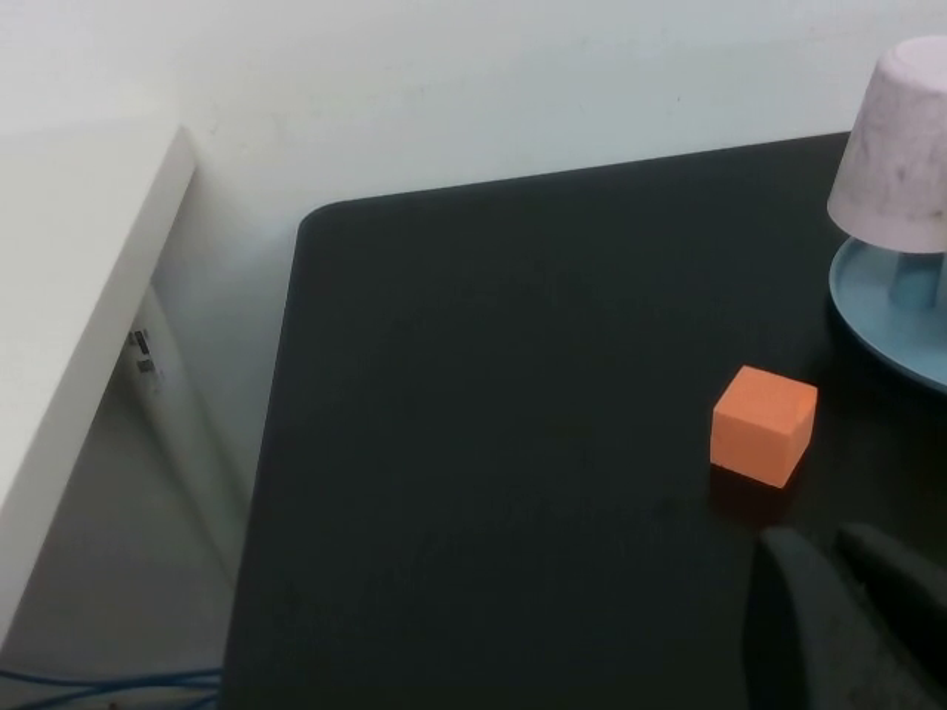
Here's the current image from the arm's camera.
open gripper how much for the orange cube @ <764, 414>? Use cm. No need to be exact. 5 cm
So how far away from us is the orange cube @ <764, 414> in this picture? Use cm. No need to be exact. 44 cm
